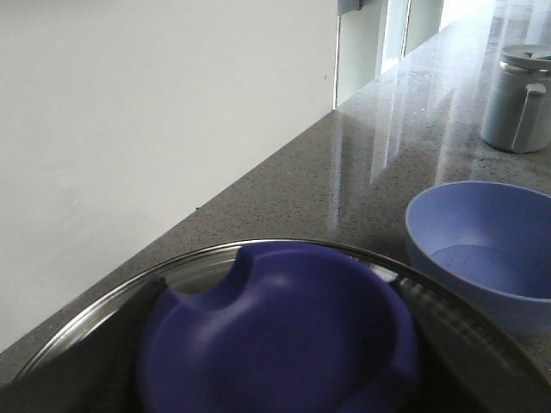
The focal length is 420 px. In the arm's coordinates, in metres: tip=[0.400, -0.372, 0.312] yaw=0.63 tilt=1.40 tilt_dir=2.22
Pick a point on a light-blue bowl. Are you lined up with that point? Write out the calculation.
Light-blue bowl: pixel (479, 234)
Going straight down, the gripper lands at: (274, 309)
Offset right in the picture ~ 0.186 m
Offset up in the picture ~ 0.245 m
Picture right, in the arm's axes = (cos(yaw), sin(yaw)) = (cos(0.63), sin(0.63)) = (0.808, 0.589)
Picture up, in the arm's axes = (-sin(yaw), cos(yaw)) = (-0.589, 0.808)
Move = offset right * picture right + offset up * picture up = 0.186 * (0.808, 0.589) + 0.245 * (-0.589, 0.808) = (0.006, 0.308) m
Target = tip + move = (0.400, -0.372) + (0.006, 0.308) = (0.406, -0.064) m
Distance to move = sqrt(0.006**2 + 0.308**2) = 0.308 m
Lined up (within 0.02 m)? 0.308 >= 0.02, so no
